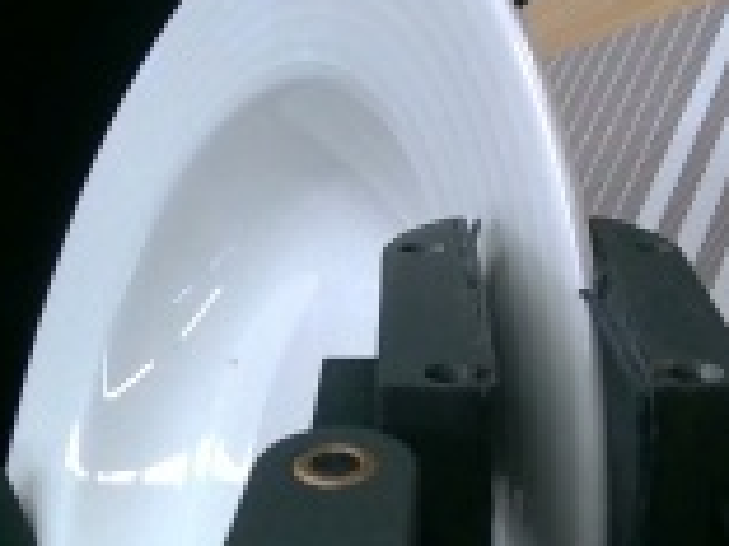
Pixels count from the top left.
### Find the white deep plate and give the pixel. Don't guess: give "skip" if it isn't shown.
(273, 249)

